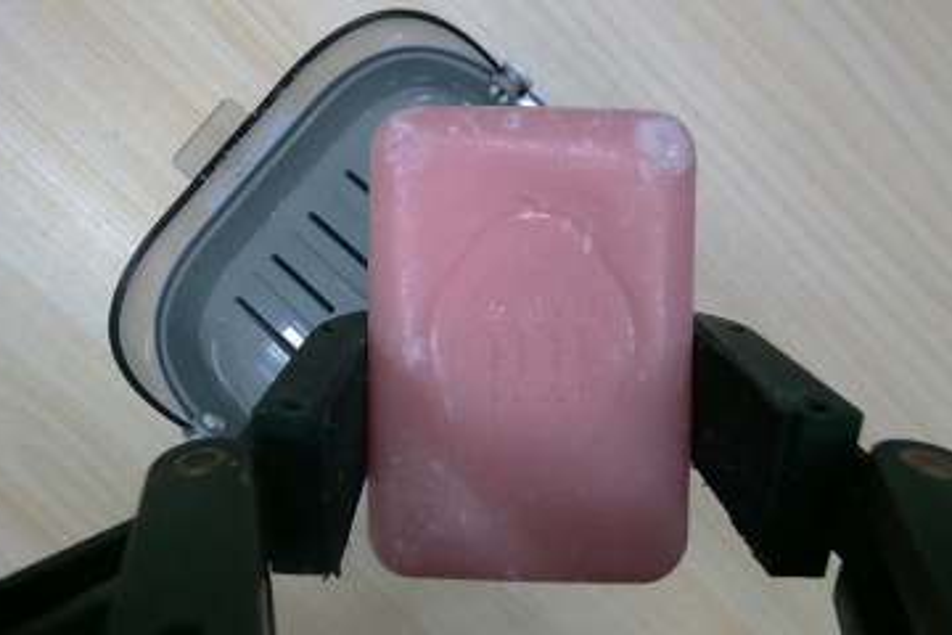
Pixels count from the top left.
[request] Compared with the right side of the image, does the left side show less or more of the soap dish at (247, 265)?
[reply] more
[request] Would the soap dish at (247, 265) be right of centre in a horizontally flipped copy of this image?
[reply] yes
